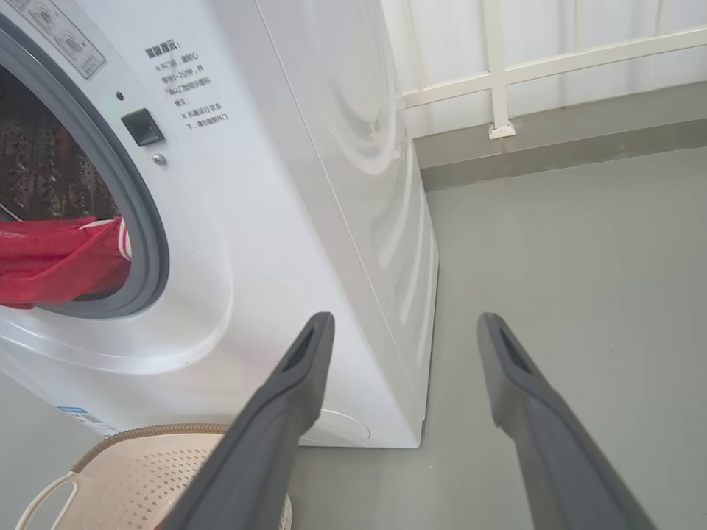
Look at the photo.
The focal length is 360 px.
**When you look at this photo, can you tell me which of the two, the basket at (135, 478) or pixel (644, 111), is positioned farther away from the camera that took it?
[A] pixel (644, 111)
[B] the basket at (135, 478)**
[A] pixel (644, 111)

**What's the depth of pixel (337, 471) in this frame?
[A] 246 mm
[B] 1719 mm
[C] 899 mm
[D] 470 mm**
[D] 470 mm

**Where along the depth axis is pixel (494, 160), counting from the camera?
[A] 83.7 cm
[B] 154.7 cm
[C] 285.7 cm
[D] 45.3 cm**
[A] 83.7 cm

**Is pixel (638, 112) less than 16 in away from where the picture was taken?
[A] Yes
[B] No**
[B] No

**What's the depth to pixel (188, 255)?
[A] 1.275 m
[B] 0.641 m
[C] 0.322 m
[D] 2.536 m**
[C] 0.322 m

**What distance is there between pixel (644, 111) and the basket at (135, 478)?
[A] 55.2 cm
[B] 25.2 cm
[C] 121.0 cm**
[C] 121.0 cm

